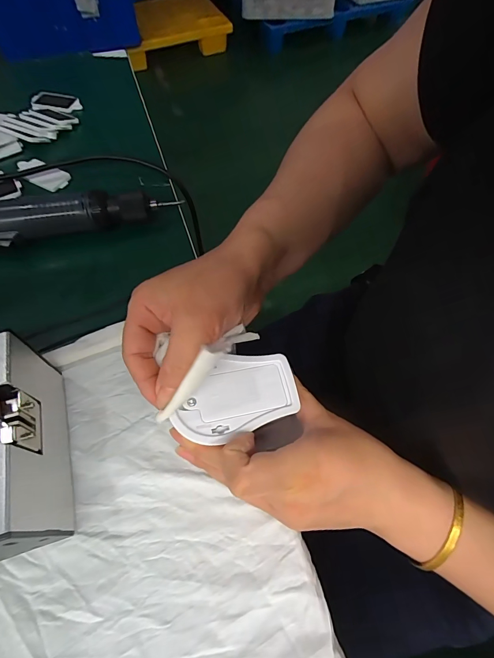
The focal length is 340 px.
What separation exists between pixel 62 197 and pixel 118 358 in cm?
18.4

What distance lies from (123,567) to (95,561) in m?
0.020

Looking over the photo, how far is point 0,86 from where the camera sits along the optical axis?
22.54 inches

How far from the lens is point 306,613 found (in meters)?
0.212

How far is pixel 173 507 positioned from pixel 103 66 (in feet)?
2.232

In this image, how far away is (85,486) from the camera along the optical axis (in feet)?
0.820

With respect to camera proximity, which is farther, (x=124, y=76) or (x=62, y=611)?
(x=124, y=76)

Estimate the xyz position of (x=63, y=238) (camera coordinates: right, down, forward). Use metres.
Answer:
(-0.189, -0.092, 0.358)

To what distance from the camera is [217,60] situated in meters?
1.918

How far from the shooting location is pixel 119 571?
22.4cm

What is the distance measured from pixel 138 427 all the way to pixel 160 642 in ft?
0.451

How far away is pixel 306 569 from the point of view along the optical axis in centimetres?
22.5

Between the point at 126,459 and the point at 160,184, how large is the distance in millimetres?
320

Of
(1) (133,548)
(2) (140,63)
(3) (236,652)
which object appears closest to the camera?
(3) (236,652)

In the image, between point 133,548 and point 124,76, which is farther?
point 124,76

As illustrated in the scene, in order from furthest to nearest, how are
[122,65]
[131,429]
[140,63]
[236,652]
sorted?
[140,63] → [122,65] → [131,429] → [236,652]

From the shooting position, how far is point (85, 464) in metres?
0.256

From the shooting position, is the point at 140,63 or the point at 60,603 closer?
the point at 60,603

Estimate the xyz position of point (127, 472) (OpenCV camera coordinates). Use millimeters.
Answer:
(-89, 107, 250)

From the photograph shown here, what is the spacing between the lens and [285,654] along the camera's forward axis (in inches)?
7.85

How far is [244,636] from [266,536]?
0.185 ft

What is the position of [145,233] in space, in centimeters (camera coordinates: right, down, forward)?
(-10.9, -10.1, 37.3)

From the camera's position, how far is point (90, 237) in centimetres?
35.9
